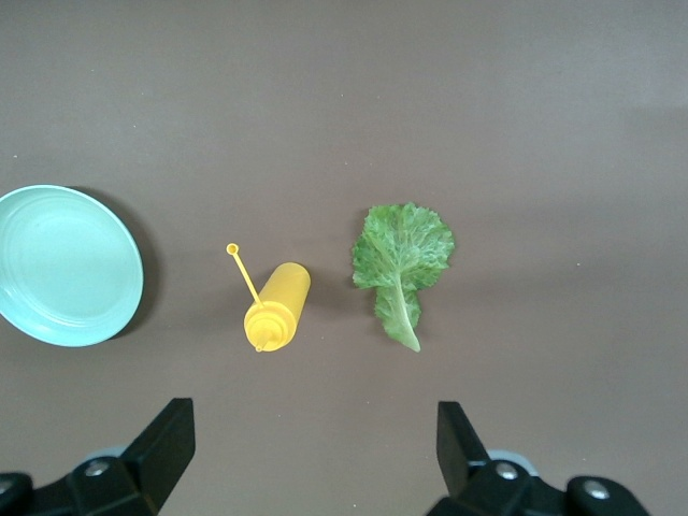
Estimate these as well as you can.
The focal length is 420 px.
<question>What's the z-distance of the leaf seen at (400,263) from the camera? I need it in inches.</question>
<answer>Close to 19.0 inches.</answer>
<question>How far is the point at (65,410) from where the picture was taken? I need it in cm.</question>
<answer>Roughly 56.5 centimeters.</answer>
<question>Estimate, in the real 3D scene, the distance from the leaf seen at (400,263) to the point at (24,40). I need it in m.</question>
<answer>Looks like 0.481 meters.</answer>
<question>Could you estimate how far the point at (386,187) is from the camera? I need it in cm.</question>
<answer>Roughly 48.2 centimeters from the viewpoint.</answer>
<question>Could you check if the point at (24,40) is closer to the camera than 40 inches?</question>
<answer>Yes</answer>
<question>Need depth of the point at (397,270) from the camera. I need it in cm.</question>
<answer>Somewhere near 48.3 centimeters.</answer>
